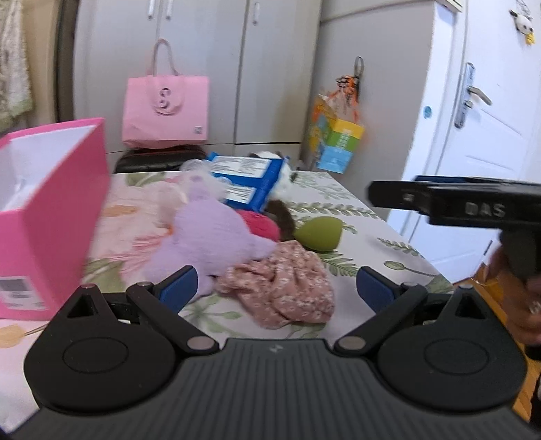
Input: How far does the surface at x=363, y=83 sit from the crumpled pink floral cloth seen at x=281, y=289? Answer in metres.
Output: 0.842 m
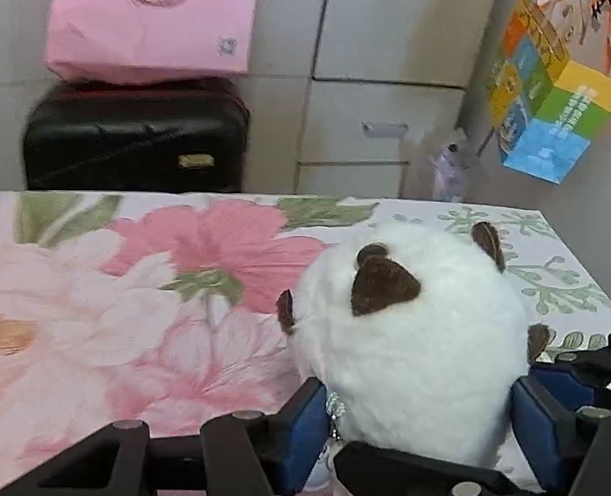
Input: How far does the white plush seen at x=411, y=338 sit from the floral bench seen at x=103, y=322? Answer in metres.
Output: 0.182 m
